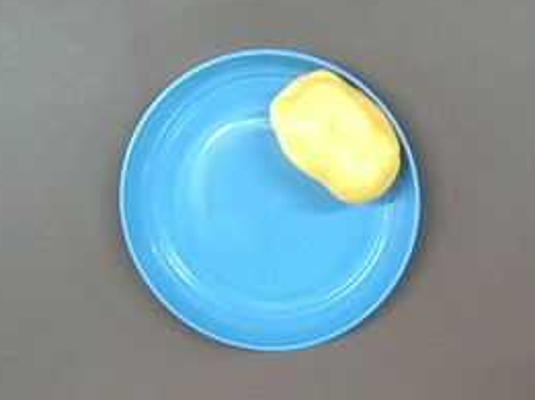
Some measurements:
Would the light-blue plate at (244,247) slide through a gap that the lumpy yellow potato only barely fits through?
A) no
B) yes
A)
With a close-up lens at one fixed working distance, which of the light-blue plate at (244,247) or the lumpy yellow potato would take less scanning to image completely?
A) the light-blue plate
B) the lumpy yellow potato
B)
